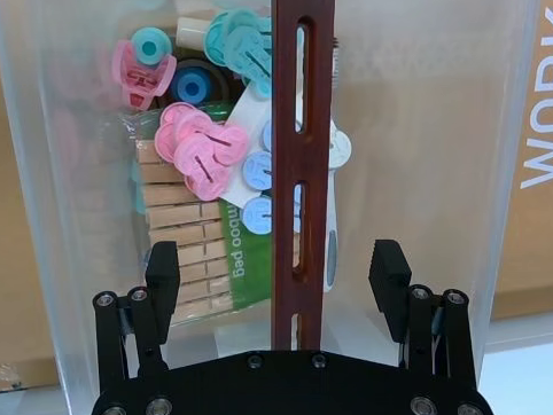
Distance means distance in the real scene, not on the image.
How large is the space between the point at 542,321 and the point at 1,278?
46.4cm

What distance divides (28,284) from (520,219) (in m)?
0.406

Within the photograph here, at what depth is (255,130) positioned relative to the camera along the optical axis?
284mm

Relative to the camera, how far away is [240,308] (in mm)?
346

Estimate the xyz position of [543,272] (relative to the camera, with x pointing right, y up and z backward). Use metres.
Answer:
(0.240, -0.059, -0.422)

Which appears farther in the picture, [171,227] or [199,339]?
[199,339]

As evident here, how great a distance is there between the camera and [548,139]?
37.9 centimetres

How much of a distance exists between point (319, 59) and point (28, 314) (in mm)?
305

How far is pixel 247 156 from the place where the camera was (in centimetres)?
28.7

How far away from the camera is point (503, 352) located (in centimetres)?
39.8

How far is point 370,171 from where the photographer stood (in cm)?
34.6

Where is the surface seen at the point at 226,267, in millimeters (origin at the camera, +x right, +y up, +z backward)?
(-36, -44, -325)

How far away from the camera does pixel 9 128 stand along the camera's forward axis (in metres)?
0.293

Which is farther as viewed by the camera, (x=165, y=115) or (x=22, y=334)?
(x=22, y=334)

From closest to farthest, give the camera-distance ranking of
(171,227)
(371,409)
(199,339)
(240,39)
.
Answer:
1. (371,409)
2. (240,39)
3. (171,227)
4. (199,339)

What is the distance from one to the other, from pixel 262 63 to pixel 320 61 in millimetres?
117

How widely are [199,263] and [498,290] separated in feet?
0.907

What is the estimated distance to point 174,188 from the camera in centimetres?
29.5

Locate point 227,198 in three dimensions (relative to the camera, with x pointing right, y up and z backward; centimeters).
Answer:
(-3.2, 0.6, -29.6)

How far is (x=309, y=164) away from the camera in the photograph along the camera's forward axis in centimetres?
16.3

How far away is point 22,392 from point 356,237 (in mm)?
303

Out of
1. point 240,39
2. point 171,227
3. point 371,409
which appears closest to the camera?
point 371,409

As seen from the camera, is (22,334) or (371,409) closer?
(371,409)
